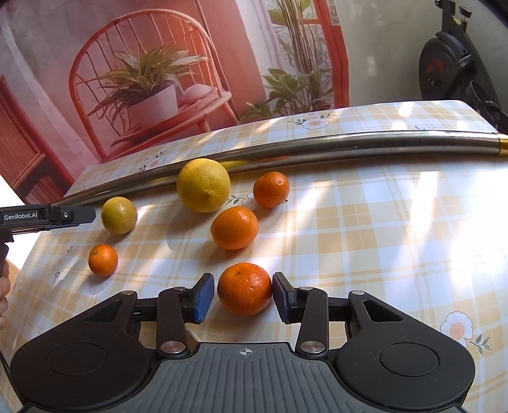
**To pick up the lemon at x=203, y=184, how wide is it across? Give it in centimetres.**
5.4 centimetres

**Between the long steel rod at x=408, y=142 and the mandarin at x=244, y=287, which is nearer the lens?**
the mandarin

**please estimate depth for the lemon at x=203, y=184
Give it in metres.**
0.217 metres

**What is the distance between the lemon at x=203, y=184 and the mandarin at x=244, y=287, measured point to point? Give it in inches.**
4.3 inches

